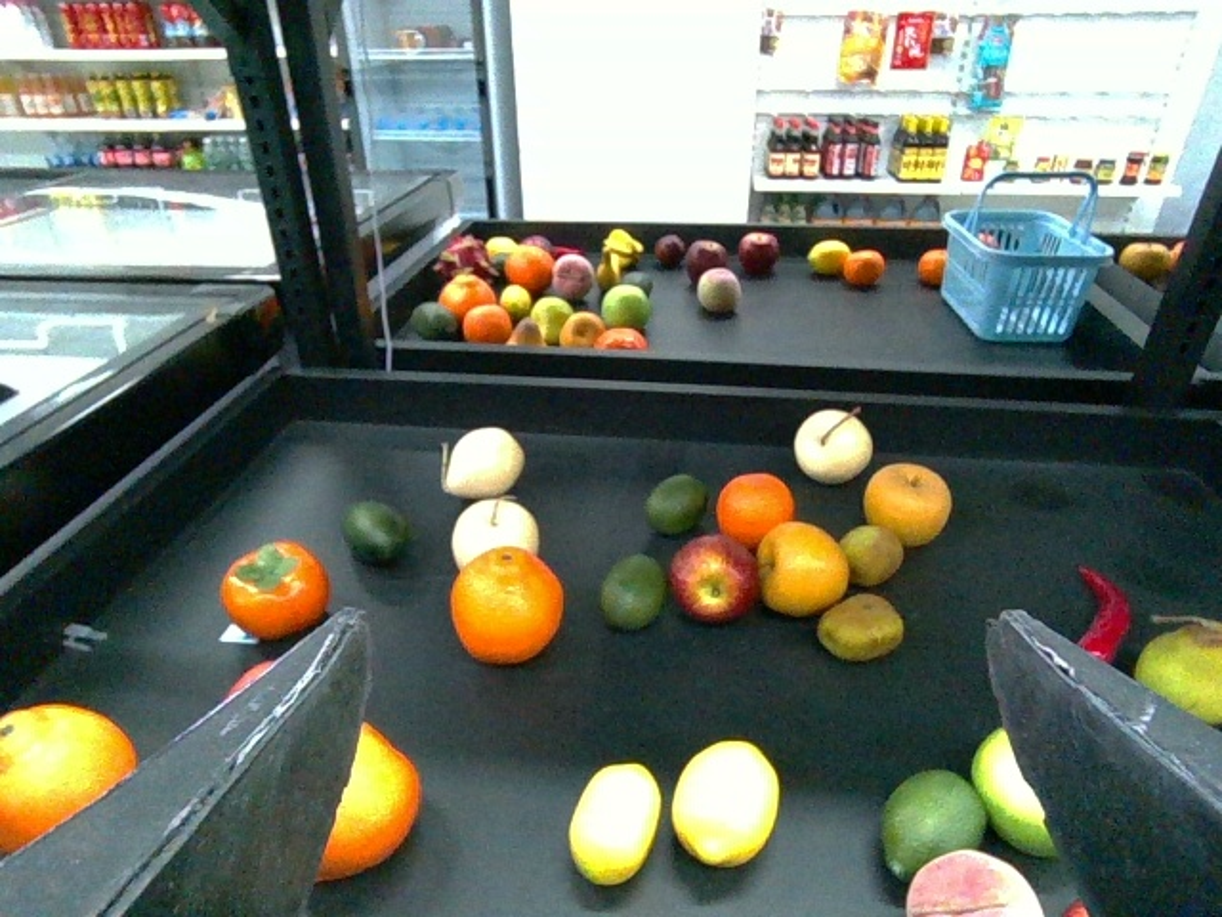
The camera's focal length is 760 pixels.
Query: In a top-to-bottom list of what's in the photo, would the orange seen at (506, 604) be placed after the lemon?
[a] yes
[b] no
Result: b
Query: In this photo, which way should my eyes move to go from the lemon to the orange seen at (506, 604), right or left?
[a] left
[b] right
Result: a
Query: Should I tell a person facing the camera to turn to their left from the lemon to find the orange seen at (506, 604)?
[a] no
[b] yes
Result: a
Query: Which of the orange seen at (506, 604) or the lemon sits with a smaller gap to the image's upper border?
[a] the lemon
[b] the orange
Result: b
